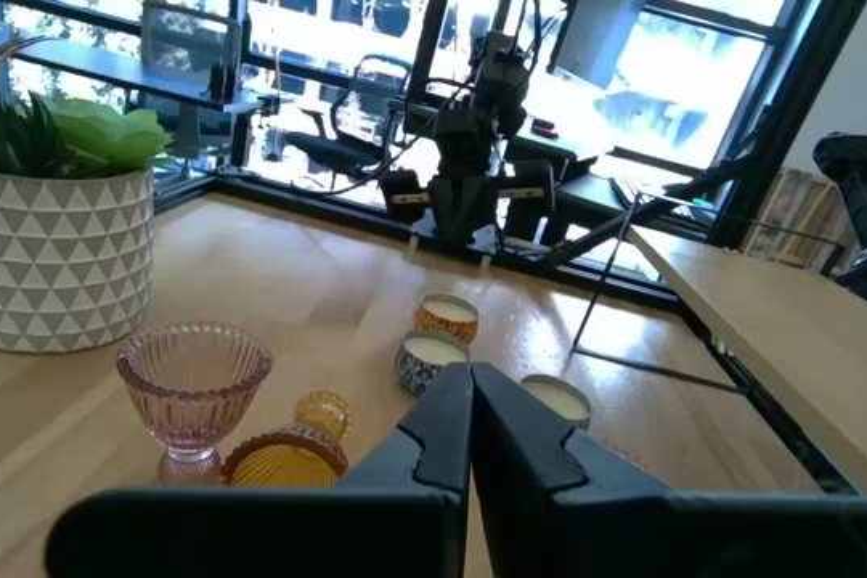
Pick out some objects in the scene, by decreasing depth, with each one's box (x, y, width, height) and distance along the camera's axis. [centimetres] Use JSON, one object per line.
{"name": "gray mesh chair", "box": [138, 2, 104, 157], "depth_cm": 240.0}
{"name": "pink glass goblet", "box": [117, 321, 154, 162], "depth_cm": 25.8}
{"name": "amber glass goblet", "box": [223, 392, 129, 94], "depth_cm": 25.1}

